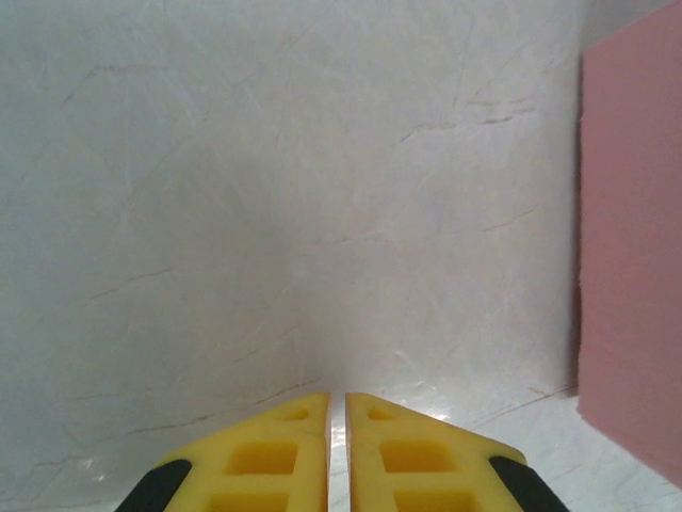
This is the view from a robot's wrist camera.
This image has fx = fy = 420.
The point at (200, 219) is how far from the camera? I need it in cm. 9.0 cm
The point at (258, 230) is how far from the camera? I need it in cm. 9.3 cm
The point at (236, 96) is how far from the camera? I need it in cm. 8.9 cm
The point at (297, 441) is how far from the camera? I need it in cm. 6.9 cm
